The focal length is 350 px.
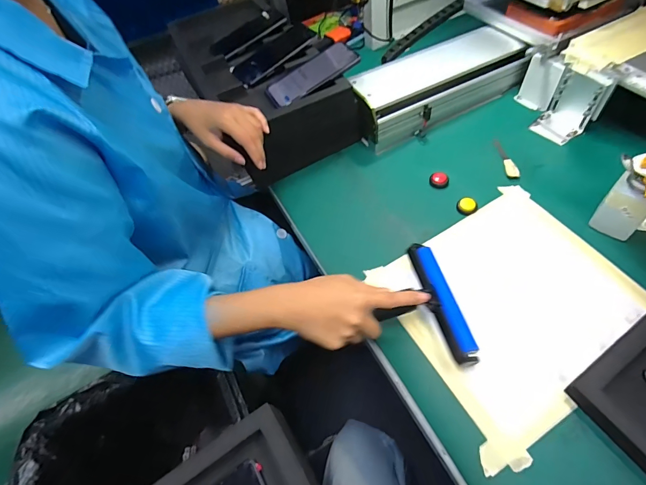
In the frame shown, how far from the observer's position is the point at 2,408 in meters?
0.76

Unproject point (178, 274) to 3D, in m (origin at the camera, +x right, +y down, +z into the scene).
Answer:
(-0.183, 0.040, 0.463)

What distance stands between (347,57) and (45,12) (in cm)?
39.4

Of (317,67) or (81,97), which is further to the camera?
(317,67)

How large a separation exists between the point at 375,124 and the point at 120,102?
371 mm

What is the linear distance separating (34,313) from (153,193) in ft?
0.53

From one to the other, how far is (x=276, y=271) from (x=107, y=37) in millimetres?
410

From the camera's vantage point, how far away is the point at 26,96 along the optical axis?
0.31 m

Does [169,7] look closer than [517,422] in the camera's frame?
No

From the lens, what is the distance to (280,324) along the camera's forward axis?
39.2cm

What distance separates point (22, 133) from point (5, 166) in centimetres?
3.0

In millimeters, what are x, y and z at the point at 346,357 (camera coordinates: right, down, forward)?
(70, 328, 1017)

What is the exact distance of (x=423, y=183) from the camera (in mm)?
595

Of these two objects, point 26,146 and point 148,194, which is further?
point 148,194

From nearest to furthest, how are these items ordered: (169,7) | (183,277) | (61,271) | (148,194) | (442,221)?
(61,271), (148,194), (183,277), (442,221), (169,7)

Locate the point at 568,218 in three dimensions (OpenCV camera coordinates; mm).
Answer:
(381, -37, 523)

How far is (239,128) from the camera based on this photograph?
1.688 ft

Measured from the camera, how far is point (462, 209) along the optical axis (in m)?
0.55

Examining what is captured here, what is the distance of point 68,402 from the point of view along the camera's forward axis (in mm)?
594

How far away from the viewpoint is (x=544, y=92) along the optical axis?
65.0 cm

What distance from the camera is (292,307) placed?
15.25 inches

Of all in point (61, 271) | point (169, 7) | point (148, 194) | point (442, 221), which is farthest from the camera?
point (169, 7)

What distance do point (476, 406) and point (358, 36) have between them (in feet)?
2.84
